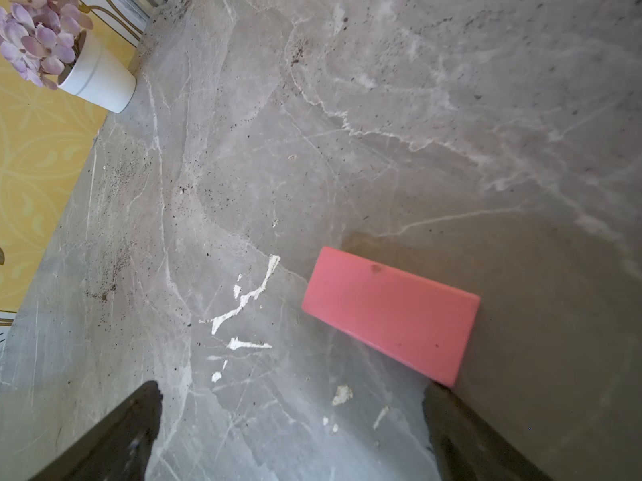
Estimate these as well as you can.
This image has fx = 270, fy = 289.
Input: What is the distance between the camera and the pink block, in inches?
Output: Around 3.6 inches.
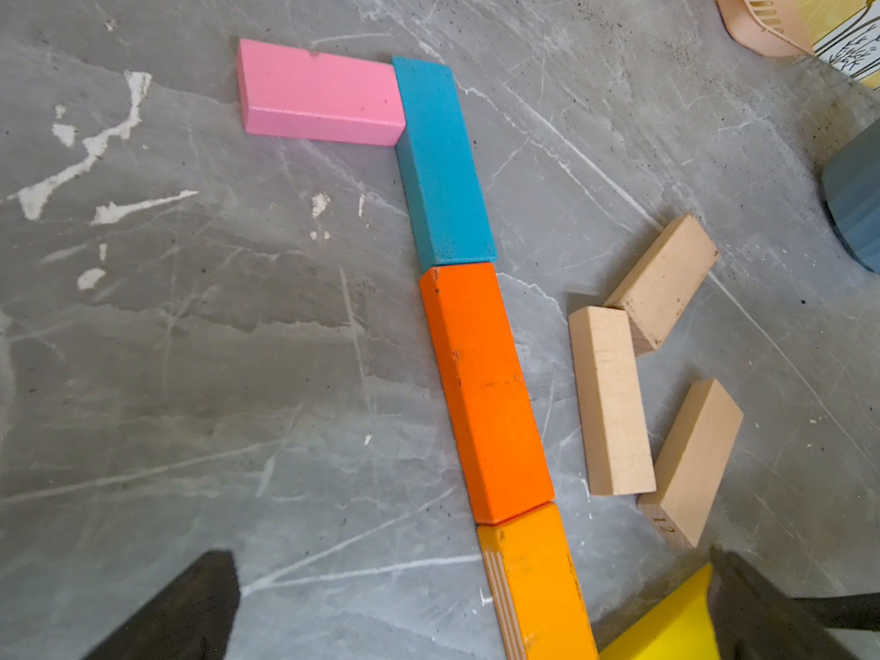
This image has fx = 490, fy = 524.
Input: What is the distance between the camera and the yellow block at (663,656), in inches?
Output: Around 7.1 inches.
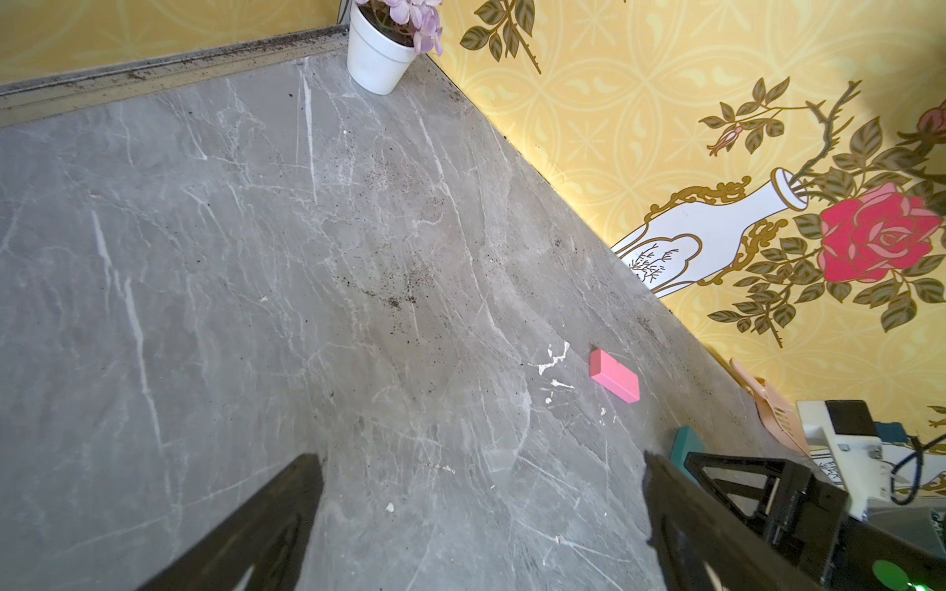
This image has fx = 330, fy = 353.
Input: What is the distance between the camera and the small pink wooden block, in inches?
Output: Around 13.4 inches.
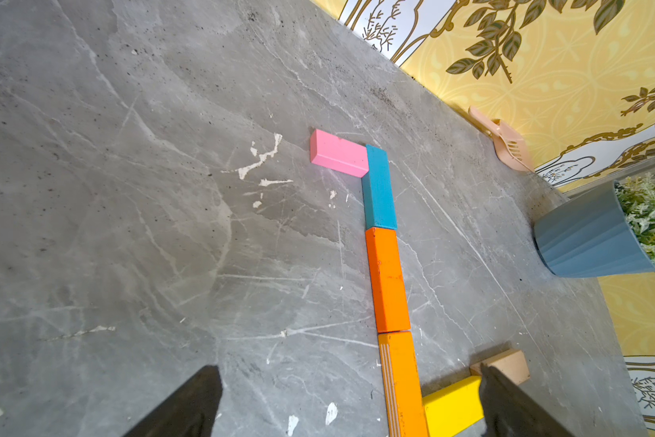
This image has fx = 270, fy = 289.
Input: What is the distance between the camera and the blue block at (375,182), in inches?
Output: Around 10.8 inches.
